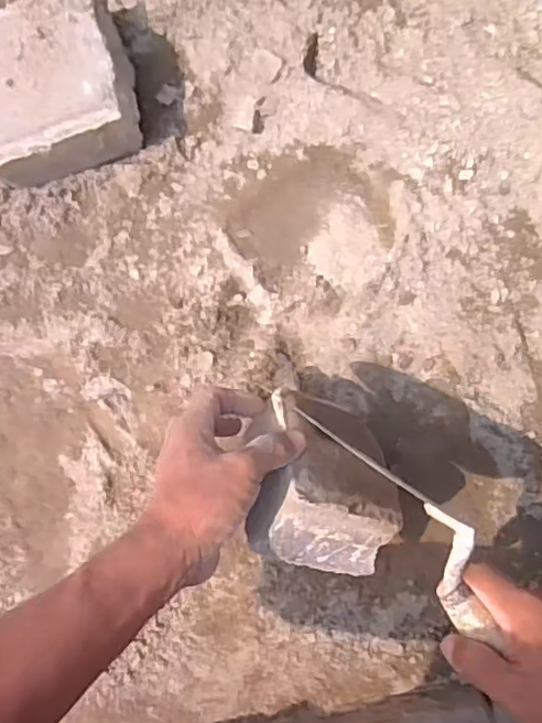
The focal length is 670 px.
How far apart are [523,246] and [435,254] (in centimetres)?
6.8

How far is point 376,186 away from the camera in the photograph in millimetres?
530

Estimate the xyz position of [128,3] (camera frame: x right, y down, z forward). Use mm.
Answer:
(-110, -280, 575)

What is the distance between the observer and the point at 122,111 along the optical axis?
1.725 feet

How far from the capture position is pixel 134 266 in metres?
0.57

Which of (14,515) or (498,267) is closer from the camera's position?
(498,267)

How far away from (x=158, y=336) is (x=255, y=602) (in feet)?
0.76

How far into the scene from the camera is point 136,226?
0.57 m

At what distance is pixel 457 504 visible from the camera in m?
0.51

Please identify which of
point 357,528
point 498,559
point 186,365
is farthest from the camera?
point 186,365

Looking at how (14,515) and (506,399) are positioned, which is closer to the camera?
(506,399)

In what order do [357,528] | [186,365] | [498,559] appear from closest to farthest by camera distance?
[357,528], [498,559], [186,365]

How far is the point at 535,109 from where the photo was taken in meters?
0.50

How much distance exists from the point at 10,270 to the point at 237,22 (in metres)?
0.27

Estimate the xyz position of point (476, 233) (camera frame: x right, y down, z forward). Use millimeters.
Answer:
(160, -98, 517)

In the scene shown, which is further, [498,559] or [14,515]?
[14,515]

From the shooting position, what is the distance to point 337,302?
1.728 feet

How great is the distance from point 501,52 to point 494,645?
433mm

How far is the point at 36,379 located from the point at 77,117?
211 mm

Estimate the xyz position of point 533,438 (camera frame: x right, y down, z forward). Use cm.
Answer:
(20.5, 6.0, 50.1)

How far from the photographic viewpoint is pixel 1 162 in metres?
0.54

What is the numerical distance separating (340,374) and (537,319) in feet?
0.52

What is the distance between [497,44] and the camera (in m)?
0.52
